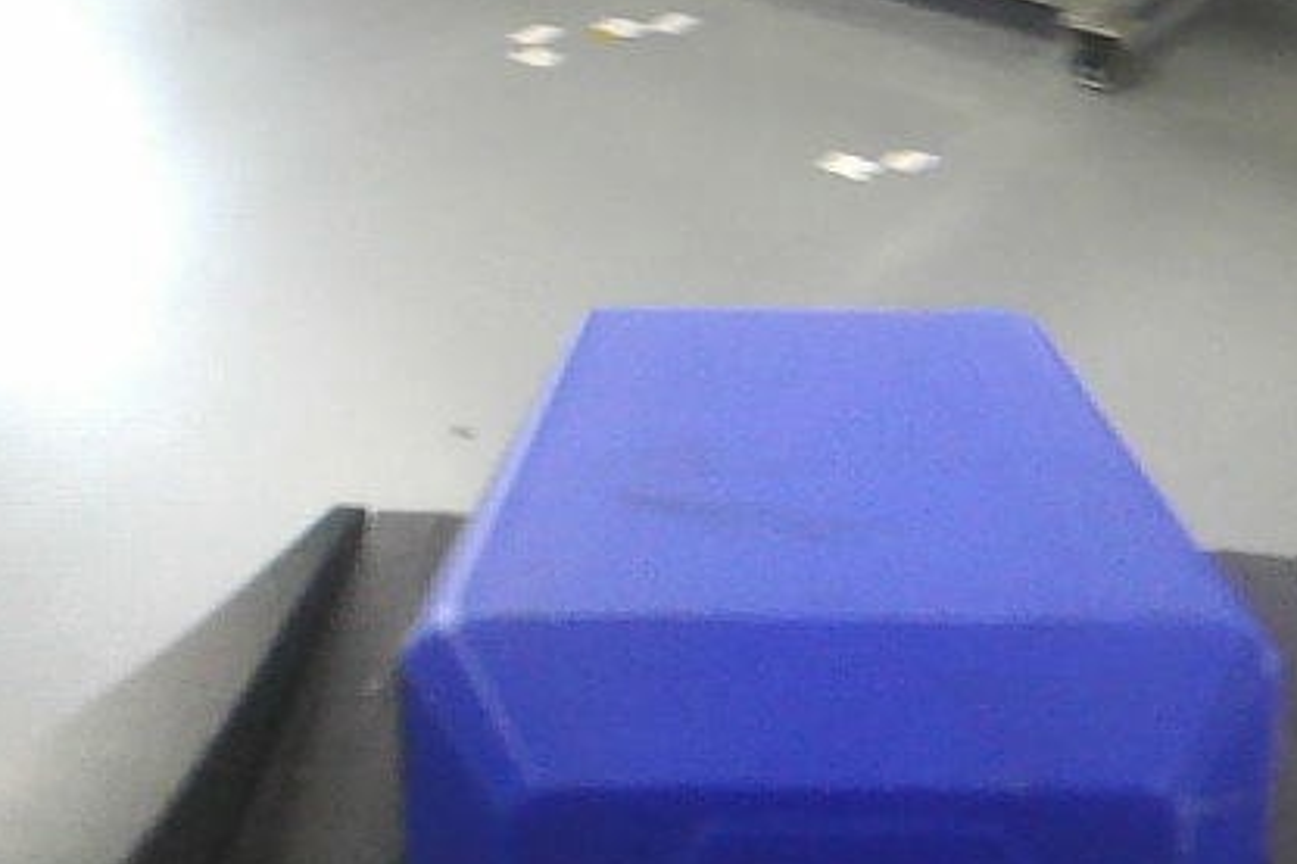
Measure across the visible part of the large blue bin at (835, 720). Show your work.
True size ~ 4.5 cm
Edges: (403, 720), (1270, 720)
Size in the image = 1270 - 403 = 867 px
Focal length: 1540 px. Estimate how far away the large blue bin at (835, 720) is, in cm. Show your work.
Distance from the camera = focal length * true size / size in the image = 1540 * 4.5 / 867 = 8.0 cm
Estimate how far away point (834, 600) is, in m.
0.083
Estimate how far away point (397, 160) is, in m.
2.121
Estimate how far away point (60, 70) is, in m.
2.404
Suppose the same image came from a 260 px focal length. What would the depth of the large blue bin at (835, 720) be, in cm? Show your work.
Distance from the camera = focal length * true size / size in the image = 260 * 4.5 / 867 = 1.3 cm
